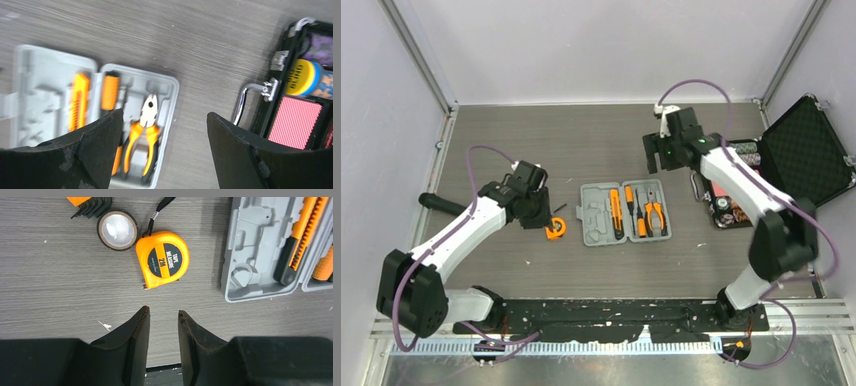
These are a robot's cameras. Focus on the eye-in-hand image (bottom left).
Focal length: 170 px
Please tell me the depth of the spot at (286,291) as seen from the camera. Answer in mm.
256 millimeters
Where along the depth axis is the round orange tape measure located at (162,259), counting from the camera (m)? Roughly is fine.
0.19 meters
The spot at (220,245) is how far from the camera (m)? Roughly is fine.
0.22 meters
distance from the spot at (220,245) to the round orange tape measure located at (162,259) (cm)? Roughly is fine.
8 centimeters
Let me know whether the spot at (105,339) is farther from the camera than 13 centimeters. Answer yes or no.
No
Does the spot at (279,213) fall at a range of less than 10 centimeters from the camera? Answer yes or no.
No
